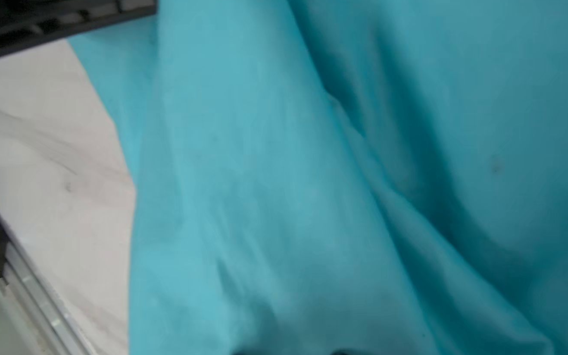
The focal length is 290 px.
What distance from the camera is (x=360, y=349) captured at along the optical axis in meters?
0.086

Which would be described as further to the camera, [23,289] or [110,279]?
[23,289]

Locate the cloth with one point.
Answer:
(422, 172)

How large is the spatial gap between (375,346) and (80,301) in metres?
0.262

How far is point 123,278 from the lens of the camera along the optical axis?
0.208m

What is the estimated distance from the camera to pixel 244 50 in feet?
0.281

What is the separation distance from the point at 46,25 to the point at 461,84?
0.480ft

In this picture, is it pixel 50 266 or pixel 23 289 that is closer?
pixel 50 266

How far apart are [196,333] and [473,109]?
116 mm

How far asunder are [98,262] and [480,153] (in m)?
0.253

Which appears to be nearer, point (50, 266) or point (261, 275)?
point (261, 275)

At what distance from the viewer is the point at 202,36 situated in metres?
0.093

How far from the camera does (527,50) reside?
8.0 centimetres

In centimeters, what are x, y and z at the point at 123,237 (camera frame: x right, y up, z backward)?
(-11.2, -3.9, -20.1)

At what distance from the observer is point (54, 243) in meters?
0.251

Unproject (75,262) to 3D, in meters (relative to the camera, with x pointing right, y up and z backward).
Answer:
(-0.173, -0.067, -0.238)

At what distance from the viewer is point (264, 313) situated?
0.093 meters

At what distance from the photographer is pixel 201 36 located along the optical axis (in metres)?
0.093
